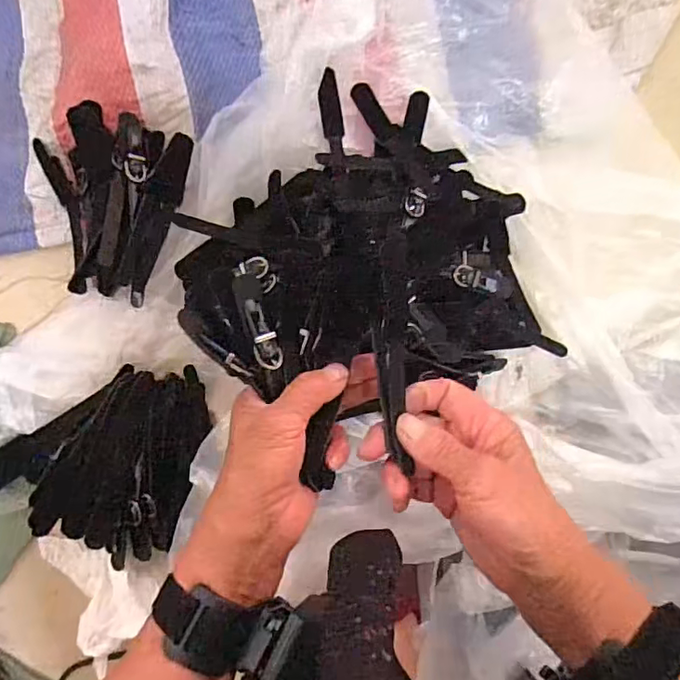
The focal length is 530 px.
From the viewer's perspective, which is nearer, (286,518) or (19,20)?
(286,518)

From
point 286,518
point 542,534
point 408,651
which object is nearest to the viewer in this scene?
point 542,534

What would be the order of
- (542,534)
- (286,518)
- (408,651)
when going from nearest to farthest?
(542,534) → (286,518) → (408,651)

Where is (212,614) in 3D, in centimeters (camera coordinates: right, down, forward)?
(-6.4, 13.7, 26.7)

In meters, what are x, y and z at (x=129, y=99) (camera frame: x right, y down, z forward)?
(-0.173, -0.198, 0.440)

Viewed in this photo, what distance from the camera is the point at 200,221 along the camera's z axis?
0.44 m

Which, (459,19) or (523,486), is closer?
(523,486)

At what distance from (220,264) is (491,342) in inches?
9.09

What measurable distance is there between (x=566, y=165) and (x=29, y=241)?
1.515 ft

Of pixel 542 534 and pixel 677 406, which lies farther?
pixel 677 406

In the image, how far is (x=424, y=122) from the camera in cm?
44.5

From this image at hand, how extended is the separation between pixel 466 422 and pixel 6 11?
1.658ft

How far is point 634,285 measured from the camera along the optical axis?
0.46 meters

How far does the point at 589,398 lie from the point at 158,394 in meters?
0.36

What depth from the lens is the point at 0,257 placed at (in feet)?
1.53

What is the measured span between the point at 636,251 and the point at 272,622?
0.40 metres

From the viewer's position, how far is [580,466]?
36.5 centimetres

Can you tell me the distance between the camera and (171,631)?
10.50 inches

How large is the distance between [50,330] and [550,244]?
421 mm

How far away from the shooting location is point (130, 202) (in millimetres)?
429

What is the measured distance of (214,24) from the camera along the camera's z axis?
1.497 feet

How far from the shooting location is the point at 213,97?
46.0cm

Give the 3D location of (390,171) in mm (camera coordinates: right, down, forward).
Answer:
(40, -134, 424)
